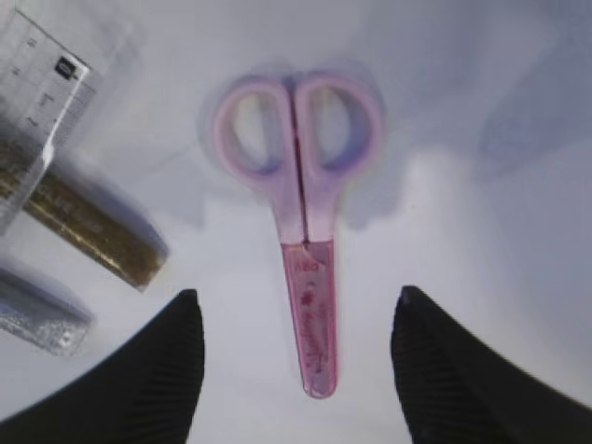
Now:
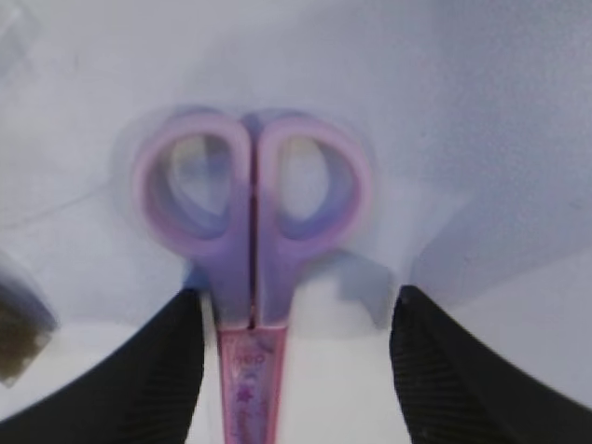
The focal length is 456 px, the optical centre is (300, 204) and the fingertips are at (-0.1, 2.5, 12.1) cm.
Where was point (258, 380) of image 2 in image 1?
[316, 286]
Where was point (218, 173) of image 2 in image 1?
[269, 124]
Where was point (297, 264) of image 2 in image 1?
[334, 188]
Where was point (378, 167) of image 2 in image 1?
[385, 108]
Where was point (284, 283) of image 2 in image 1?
[326, 203]
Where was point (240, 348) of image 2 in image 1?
[300, 258]
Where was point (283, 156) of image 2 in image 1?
[314, 105]
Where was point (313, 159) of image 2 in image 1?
[337, 107]
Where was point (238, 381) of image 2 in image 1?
[300, 288]
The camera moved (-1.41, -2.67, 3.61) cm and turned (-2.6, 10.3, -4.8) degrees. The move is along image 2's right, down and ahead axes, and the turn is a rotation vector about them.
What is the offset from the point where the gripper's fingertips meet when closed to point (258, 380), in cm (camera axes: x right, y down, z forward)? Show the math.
In image 1: (316, 286)
Lens distortion: small
Corrected for the turn = (316, 286) rotated by (2.6, -10.3, 4.8) degrees = (228, 263)
Shift in y = 263 - 380 = -117 px
Pixels from centre = 263 - 204 = 59 px
Depth = (focal length * move down - pixels from centre * move ahead) / shift = (456 * (-2.67) - 59 * 3.61) / (-117) = (-1217.52 - 212.99) / (-117) = -1430.51 / (-117) = 12.2 cm
Right of the camera = (x - centre x) * depth / focal length = (258 - 300) * 12.2 / 456 = -1.1 cm
Down from the camera = (y - centre y) * depth / focal length = (380 - 204) * 12.2 / 456 = 4.7 cm
Offset = (right, down, depth) - fingertips = (-1.1, 4.7, 12.2) - (-0.1, 2.5, 12.1) = (-1.0, 2.2, 0.1) cm
Between the fingers? no
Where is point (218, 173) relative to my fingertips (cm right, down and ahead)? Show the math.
In image 1: (269, 124)
Lens distortion: small
Corrected for the turn = (269, 124) rotated by (2.6, -10.3, 4.8) degrees = (192, 94)
Shift in y = 94 - 173 = -79 px
Pixels from centre = 94 - 204 = -110 px
Depth = (focal length * move down - pixels from centre * move ahead) / shift = (456 * (-2.67) - (-110) * 3.61) / (-79) = (-1217.52 - (-397.1)) / (-79) = -820.42 / (-79) = 10.4 cm
Right of the camera = (x - centre x) * depth / focal length = (218 - 300) * 10.4 / 456 = -1.9 cm
Down from the camera = (y - centre y) * depth / focal length = (173 - 204) * 10.4 / 456 = -0.7 cm
Offset = (right, down, depth) - fingertips = (-1.9, -0.7, 10.4) - (-0.1, 2.5, 12.1) = (-1.8, -3.2, -1.7) cm
Between the fingers? no
